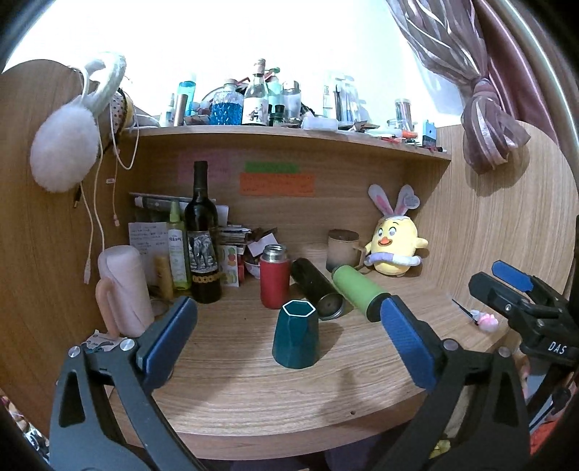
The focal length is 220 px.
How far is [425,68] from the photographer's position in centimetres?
49.9

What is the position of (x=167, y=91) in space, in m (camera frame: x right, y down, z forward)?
(-0.365, -0.431, 0.488)

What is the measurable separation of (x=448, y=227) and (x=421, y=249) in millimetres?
133

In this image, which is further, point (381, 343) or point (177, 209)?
point (177, 209)

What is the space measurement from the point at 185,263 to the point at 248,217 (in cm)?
23.7

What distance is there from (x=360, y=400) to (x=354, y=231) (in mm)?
538

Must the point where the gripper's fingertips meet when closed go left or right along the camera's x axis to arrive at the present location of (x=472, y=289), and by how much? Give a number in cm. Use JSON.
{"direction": "right", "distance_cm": 13.6}

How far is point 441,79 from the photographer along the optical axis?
0.451 m

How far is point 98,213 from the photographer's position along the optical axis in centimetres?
28.1

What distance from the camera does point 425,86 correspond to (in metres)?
0.527

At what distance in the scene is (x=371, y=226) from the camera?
70.1 centimetres

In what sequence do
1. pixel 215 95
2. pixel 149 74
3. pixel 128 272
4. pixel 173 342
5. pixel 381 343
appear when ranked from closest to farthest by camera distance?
pixel 173 342
pixel 128 272
pixel 381 343
pixel 215 95
pixel 149 74

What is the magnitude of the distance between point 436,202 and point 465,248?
16.4cm

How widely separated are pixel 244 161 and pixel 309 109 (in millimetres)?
225

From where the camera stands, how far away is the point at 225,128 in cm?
35.1

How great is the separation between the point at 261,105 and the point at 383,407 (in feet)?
1.760

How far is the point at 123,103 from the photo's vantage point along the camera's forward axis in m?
0.263

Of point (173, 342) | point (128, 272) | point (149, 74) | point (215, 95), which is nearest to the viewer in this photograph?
point (173, 342)

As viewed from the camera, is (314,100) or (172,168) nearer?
(172,168)

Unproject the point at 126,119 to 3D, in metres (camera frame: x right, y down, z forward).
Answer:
(-0.296, -0.209, 0.280)

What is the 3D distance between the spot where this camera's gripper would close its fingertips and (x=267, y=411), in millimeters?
199

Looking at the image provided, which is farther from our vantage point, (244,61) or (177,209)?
(244,61)

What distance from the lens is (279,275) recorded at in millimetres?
428

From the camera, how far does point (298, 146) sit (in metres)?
0.503

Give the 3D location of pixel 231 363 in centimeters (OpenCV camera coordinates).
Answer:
(-8.7, 19.5, 28.7)

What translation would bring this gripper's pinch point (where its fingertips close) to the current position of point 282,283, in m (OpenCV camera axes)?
(-0.014, 0.062, 0.305)

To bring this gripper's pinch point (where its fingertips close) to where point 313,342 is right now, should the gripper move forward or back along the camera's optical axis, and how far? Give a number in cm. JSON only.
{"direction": "forward", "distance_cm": 15.6}
